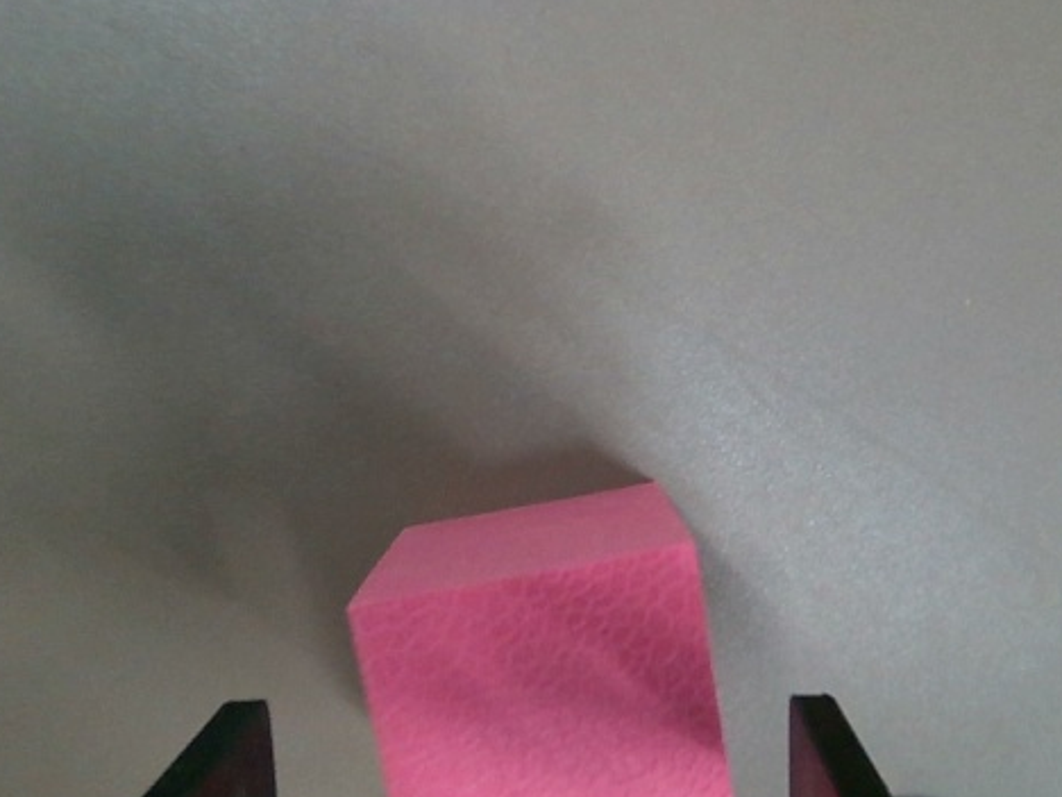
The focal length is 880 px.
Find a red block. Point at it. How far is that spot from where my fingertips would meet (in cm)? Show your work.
Where the fingertips would meet: at (532, 711), depth ≈ 16.4 cm
Red block: at (554, 732), depth ≈ 15.1 cm
Ahead = object depth - fingertip depth = 15.1 - 16.4 = -1.3 cm
Right of the fingertips ≈ 0.5 cm
Down from the fingertips ≈ -0.1 cm
Straight-line distance = √(ahead² + right² + down²) = √((-1.3)² + 0.5² + (-0.1)²) = 1.4 cm
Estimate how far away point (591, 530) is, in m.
0.172
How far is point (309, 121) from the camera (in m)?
0.198
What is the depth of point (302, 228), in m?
0.199
